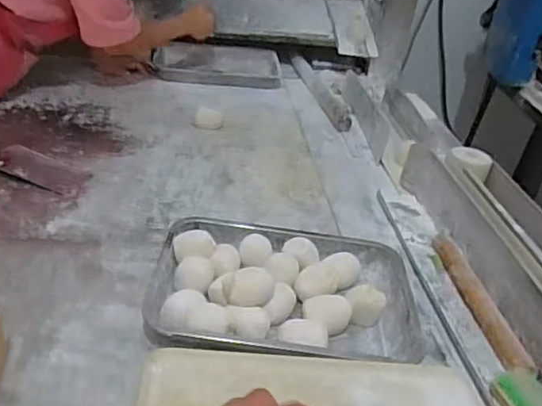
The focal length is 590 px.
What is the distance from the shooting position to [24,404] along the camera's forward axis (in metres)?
0.63

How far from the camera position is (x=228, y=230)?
924 millimetres

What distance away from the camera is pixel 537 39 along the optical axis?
1779 mm

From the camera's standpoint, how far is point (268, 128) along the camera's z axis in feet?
4.57

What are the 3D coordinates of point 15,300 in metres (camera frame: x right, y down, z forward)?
(-0.339, 0.129, 0.758)

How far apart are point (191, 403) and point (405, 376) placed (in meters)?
0.23

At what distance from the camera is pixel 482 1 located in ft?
6.99

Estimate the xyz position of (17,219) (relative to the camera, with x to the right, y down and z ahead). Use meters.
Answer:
(-0.412, 0.026, 0.927)

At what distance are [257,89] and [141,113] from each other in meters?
0.38

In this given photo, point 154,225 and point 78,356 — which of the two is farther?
point 154,225

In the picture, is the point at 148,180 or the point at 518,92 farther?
the point at 518,92

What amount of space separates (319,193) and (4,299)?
2.003 ft

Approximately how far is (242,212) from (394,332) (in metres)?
0.35

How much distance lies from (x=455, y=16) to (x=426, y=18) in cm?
10.2

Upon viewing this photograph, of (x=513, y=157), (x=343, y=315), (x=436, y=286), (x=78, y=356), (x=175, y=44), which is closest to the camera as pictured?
(x=78, y=356)

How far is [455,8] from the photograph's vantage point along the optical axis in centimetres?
217.2

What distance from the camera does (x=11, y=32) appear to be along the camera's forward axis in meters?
1.25

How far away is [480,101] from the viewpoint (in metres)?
2.34

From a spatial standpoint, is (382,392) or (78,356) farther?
(78,356)

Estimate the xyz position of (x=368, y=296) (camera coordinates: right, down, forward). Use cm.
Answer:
(13.1, 12.6, 80.6)

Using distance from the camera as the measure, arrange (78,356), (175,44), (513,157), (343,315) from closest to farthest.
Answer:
(78,356) → (343,315) → (175,44) → (513,157)

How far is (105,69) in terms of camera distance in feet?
5.15

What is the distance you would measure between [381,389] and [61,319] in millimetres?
409
